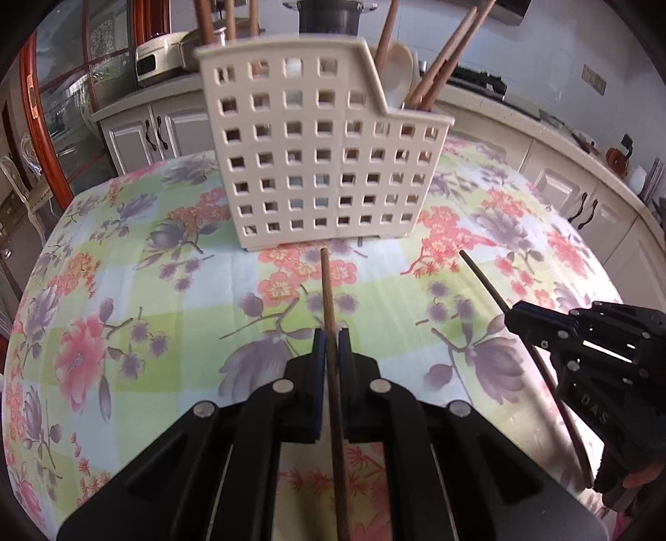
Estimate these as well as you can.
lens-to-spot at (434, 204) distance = 252 mm.
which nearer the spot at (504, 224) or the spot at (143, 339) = The spot at (143, 339).
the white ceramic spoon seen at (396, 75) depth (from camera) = 155 mm.
